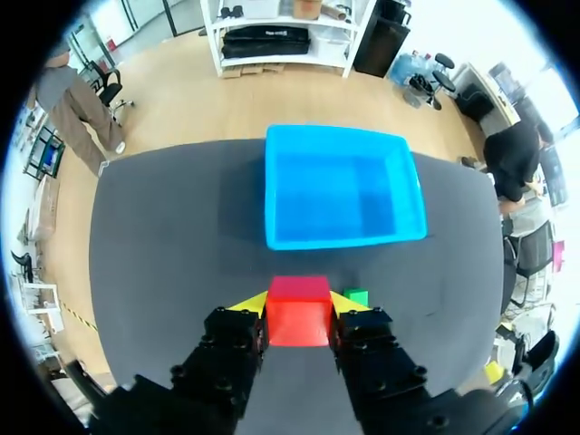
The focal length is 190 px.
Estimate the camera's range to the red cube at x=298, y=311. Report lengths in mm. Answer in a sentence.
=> The estimated depth of the red cube at x=298, y=311 from the camera is 94 millimeters.
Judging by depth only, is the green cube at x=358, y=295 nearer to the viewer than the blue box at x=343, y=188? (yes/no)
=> yes
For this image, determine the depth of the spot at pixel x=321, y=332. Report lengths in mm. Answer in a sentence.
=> The camera depth at the spot at pixel x=321, y=332 is 92 millimeters.
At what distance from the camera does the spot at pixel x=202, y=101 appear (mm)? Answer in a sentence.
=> The spot at pixel x=202, y=101 lies at roughly 1139 millimeters from the camera.
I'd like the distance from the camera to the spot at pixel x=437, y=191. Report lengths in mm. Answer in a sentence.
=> Looking through the camera, the spot at pixel x=437, y=191 is about 334 millimeters away.
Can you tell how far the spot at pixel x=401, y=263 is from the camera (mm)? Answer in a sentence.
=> The spot at pixel x=401, y=263 has a depth from the camera of 296 millimeters.
